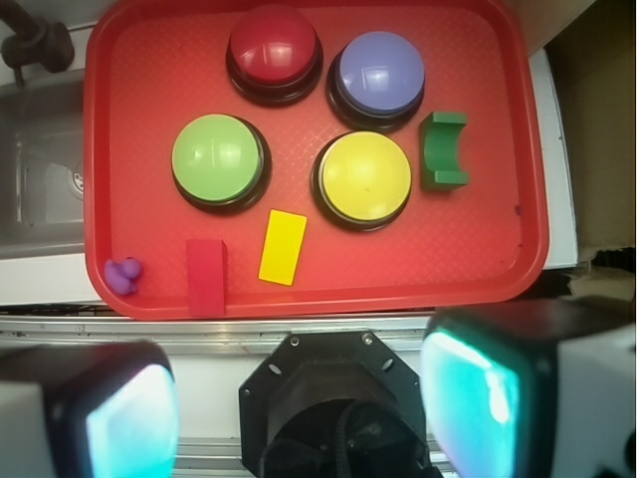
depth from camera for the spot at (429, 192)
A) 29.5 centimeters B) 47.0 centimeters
A
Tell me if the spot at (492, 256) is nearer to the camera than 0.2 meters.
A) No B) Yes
A
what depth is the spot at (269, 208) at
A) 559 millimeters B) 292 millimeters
B
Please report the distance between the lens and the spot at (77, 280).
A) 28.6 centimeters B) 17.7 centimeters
A
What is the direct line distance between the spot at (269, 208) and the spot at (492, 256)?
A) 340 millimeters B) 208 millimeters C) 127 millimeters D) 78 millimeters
B
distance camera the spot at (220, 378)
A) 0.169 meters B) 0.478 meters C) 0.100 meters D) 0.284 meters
D
